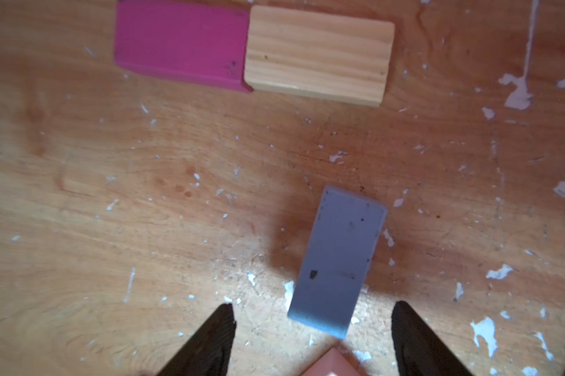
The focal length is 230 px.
I need to point straight at the magenta block at [184, 41]. How much left/right, how much up/down in mm? No need to be exact. Just the number. Positive means right and up. -> -58, 94
The light-blue block at [350, 217] — how much sideways and how much up or down to line up in mm? No need to be exact. Just the number. Positive means right and up. -> 15, 30
As viewed from the wrist camera, by how much is the plain wood block at [313, 54] above or below the gripper's line in mm? No need to be exact. Just the number. Count up as positive. -> 89
how far do I still have to push forward to be even with the plain wood block at [313, 54]
Use mm. No need to be exact. Just the number. -> 46
